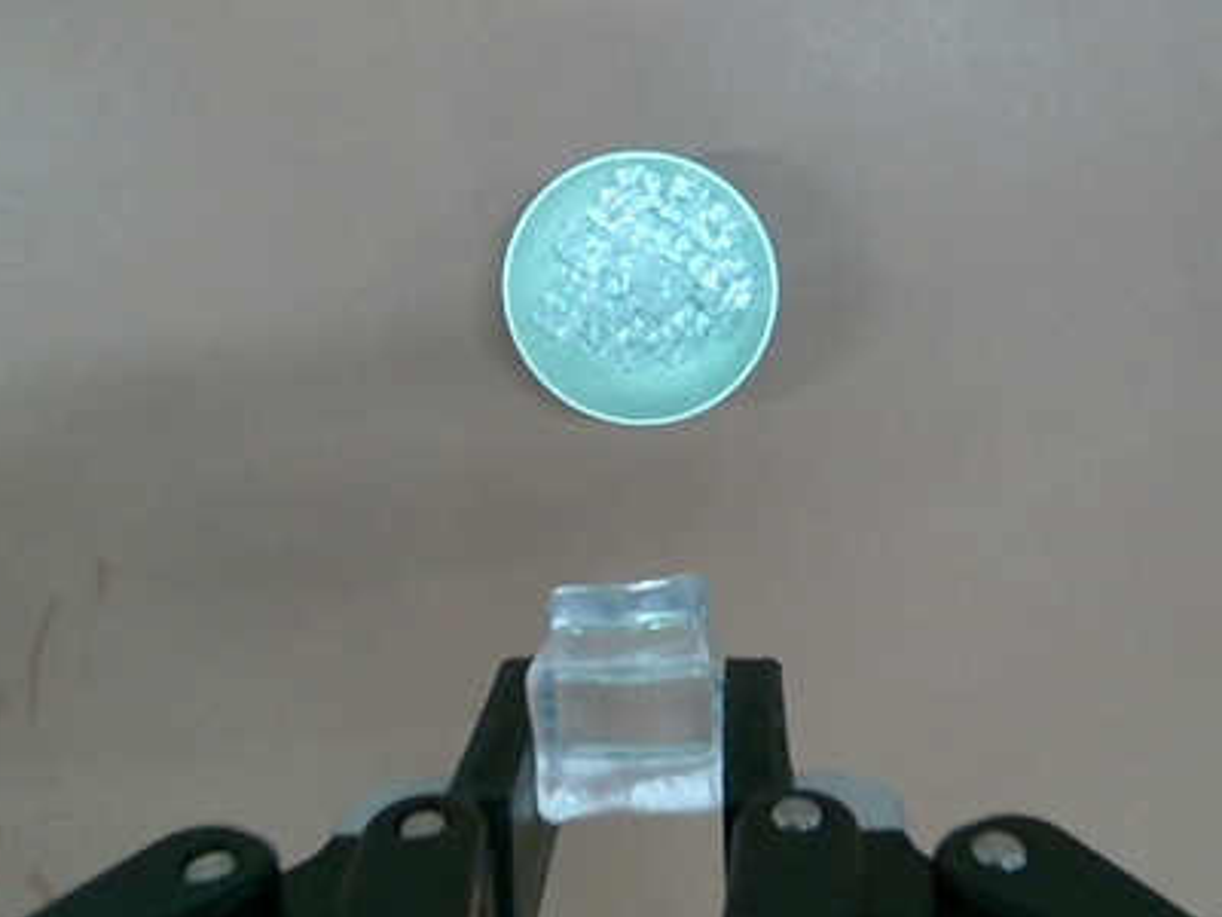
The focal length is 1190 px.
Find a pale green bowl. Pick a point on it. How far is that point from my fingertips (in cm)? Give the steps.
Where the fingertips would meet: pixel (638, 722), depth ≈ 16.4 cm
Pale green bowl: pixel (533, 353), depth ≈ 58.9 cm
Ahead = object depth − fingertip depth = 58.9 − 16.4 = 42.5 cm
Right of the fingertips ≈ -8.0 cm
Down from the fingertips ≈ -3.0 cm
Distance = √(ahead² + right² + down²) = √(42.5² + (-8.0)² + (-3.0)²) = 43.4 cm
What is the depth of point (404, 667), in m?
0.657
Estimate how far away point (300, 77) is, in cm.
61.8
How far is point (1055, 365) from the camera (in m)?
0.621
